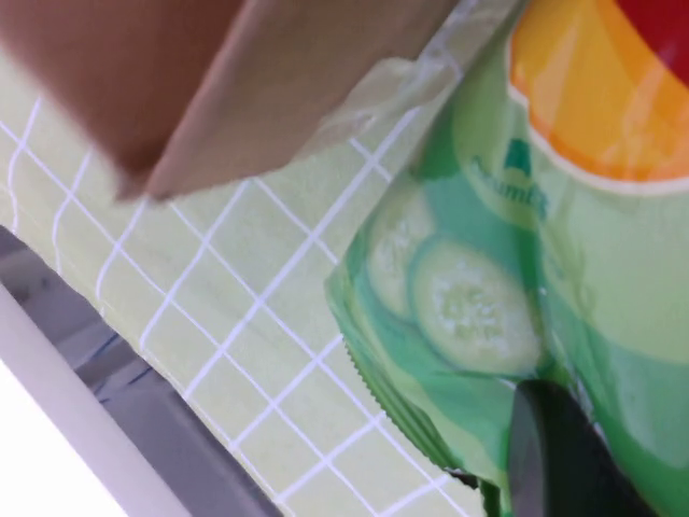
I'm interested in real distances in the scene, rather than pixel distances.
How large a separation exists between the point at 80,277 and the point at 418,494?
228mm

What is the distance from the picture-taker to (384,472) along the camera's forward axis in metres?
0.32

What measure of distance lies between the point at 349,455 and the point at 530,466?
0.25 m

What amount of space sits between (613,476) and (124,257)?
317 millimetres

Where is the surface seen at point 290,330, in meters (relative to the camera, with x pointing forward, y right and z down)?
(0.318, -0.025, 0.031)

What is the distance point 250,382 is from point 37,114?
0.18 m

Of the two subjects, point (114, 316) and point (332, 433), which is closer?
point (332, 433)

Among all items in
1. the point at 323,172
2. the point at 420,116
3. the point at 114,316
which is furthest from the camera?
the point at 114,316

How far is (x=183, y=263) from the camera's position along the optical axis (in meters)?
0.34

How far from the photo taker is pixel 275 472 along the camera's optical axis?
1.181 feet

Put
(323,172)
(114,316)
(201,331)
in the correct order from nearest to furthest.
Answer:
(323,172), (201,331), (114,316)

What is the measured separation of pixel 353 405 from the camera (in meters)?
0.32

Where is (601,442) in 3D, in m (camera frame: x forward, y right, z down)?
(0.088, 0.035, 0.023)

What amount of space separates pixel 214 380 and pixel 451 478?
137 millimetres

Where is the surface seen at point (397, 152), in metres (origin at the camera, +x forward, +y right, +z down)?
(0.257, 0.023, -0.046)

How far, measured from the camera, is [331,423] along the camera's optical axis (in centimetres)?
32.7

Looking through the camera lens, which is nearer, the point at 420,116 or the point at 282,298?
the point at 420,116

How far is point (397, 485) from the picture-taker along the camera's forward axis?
0.32 meters

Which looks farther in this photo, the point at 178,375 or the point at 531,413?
the point at 178,375

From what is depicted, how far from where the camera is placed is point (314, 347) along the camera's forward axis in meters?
0.31

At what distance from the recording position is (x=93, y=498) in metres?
0.41

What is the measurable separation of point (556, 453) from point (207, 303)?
0.27 metres

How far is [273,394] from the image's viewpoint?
1.113 ft
